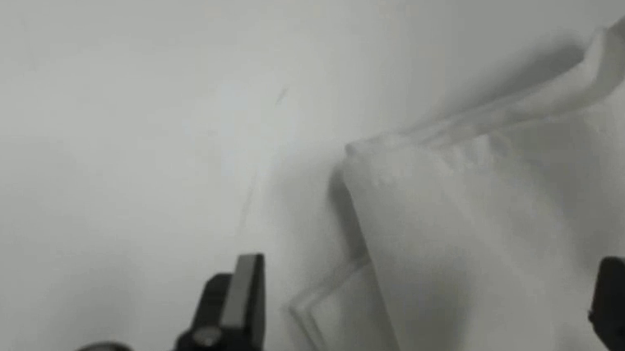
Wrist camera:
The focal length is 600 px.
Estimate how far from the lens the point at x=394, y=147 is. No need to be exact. 202 millimetres.
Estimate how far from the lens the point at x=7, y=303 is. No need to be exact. 215 millimetres.
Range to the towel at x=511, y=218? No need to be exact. 208 millimetres.
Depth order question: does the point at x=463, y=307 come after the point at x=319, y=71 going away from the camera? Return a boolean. False
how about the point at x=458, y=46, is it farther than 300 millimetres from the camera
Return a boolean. False
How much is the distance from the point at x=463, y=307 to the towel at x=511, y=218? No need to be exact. 36 millimetres.
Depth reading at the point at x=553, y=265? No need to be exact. 208 millimetres.
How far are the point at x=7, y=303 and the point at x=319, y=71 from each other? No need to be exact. 144 millimetres.
